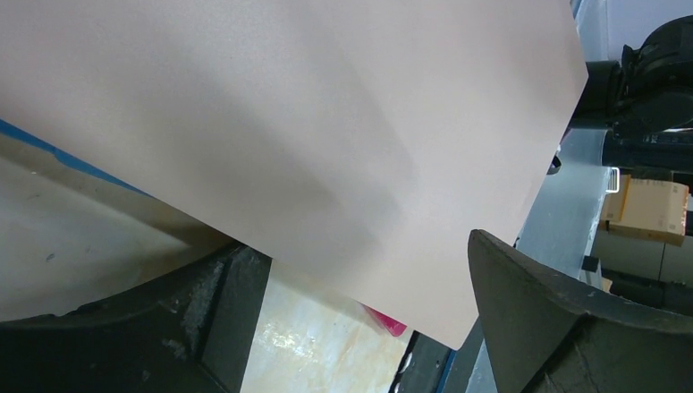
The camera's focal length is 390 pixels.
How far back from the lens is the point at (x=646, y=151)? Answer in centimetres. approximately 63.9 cm
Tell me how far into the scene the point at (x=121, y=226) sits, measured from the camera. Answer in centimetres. approximately 11.7 cm
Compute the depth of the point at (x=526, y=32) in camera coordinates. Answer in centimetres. approximately 21.6 cm
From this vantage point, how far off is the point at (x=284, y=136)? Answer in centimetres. approximately 12.3 cm
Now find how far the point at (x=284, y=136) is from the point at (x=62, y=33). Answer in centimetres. approximately 5.9 cm
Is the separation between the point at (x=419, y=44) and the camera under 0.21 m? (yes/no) yes
